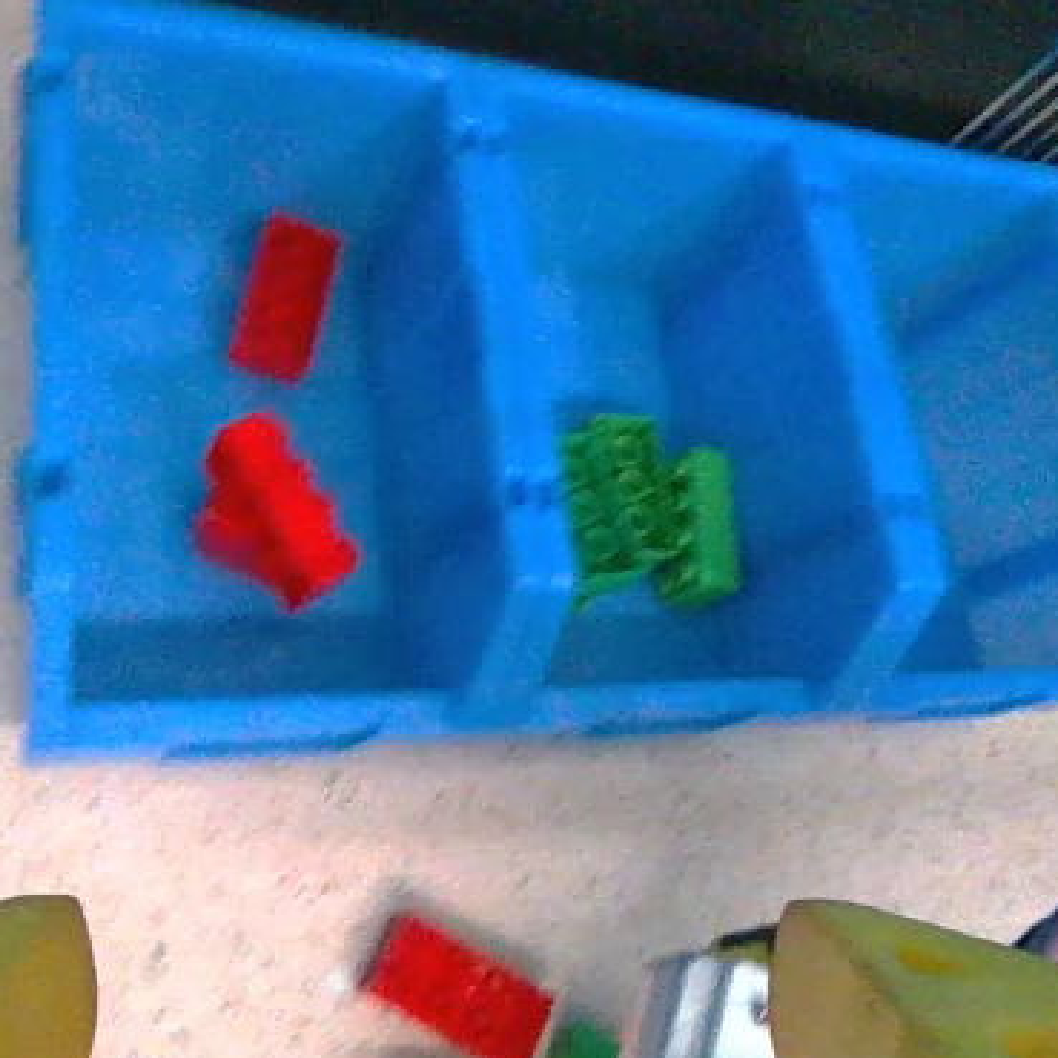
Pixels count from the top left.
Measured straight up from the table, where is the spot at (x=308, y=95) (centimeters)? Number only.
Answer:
9.5
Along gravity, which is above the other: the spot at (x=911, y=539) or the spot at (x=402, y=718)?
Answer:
spot at (x=911, y=539)
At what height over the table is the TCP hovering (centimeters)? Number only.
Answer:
31.6
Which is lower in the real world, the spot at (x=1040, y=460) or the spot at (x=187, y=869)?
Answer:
spot at (x=187, y=869)
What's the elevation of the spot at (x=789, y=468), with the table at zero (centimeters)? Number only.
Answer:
6.5
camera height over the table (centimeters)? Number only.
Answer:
40.9
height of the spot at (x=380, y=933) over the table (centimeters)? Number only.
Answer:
0.0
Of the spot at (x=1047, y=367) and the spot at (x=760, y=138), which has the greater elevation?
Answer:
spot at (x=760, y=138)
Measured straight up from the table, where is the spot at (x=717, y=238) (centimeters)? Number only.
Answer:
5.3
